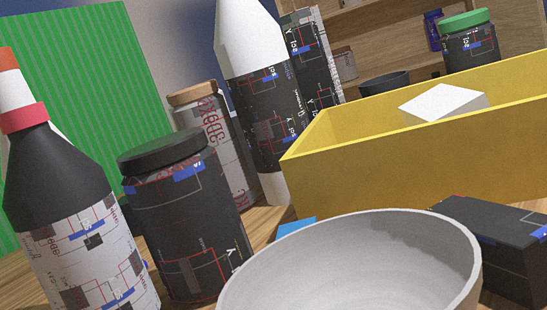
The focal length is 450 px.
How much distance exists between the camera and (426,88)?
51.8 centimetres

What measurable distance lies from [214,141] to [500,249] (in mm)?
328

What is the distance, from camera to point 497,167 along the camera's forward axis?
339mm

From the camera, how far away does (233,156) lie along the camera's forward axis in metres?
0.511

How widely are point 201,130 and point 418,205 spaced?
0.604ft

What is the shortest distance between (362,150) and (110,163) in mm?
643

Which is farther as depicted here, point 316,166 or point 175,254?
point 316,166

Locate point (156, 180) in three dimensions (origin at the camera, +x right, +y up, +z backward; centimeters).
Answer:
(-8.3, -1.8, -32.2)

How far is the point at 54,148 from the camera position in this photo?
0.293 metres

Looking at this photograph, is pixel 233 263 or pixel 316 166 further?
pixel 316 166

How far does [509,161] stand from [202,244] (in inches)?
9.29

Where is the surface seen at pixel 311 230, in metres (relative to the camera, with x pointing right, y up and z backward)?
(0.025, -0.050, -0.300)

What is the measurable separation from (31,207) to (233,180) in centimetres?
25.6

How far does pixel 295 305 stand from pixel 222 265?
0.082 meters

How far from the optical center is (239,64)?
1.531ft

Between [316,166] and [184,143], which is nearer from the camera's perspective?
[184,143]

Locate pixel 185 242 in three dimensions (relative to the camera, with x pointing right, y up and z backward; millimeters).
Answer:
(-65, -64, -333)

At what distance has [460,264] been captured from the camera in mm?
238

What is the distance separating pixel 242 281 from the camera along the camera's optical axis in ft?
0.886

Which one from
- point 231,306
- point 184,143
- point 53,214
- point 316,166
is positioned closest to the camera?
point 231,306

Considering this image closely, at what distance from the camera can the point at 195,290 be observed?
34.2 cm

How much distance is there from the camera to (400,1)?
1619 millimetres

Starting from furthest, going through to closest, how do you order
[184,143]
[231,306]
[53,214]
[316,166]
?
[316,166]
[184,143]
[53,214]
[231,306]
